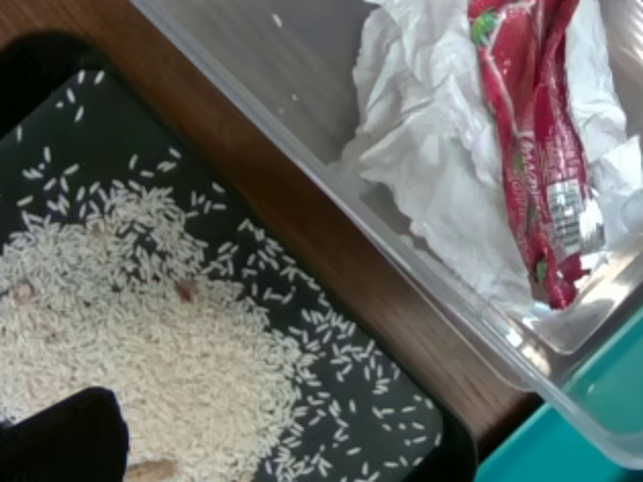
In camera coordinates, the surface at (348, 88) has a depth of 316 mm.
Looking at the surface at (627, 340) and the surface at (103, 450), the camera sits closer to the surface at (103, 450).
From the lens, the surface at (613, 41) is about 304 mm away.
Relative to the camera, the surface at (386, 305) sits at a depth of 328 mm.
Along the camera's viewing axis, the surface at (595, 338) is 316 mm out.
